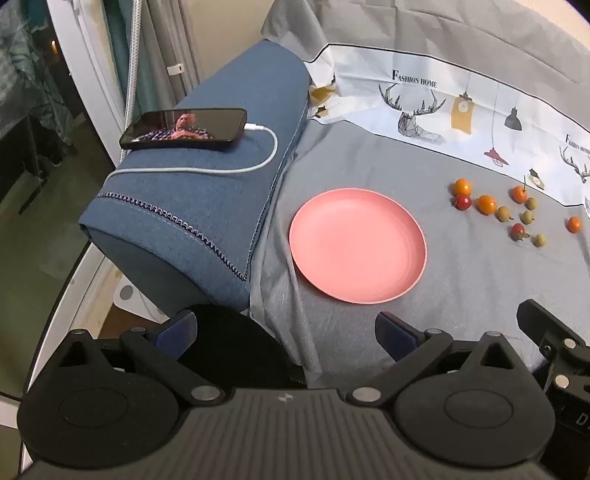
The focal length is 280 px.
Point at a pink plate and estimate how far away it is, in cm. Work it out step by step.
Pixel: (358, 246)
Edges: (294, 216), (421, 275)
Apparent size = √((421 − 294)² + (275 − 216)²) = 140 px
Actual size ≈ 20.1 cm
Depth = focal length × actual size ÷ apparent size = 280 × 20.1 ÷ 140 = 40.2 cm
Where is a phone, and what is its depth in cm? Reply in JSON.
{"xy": [184, 129], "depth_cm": 30.0}
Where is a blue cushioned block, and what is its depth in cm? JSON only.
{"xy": [207, 192], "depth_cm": 27.7}
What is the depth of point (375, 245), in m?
0.394
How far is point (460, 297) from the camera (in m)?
0.345
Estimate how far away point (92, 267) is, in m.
0.890
